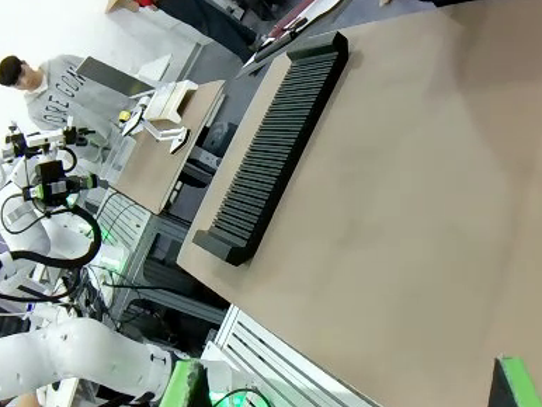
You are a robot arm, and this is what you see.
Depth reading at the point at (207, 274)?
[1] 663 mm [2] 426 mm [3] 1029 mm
[3]
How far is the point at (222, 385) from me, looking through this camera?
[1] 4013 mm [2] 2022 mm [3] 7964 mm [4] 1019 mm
[4]
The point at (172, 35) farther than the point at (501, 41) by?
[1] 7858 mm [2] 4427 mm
[2]
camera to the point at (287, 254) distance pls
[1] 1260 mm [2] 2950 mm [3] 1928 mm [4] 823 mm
[4]
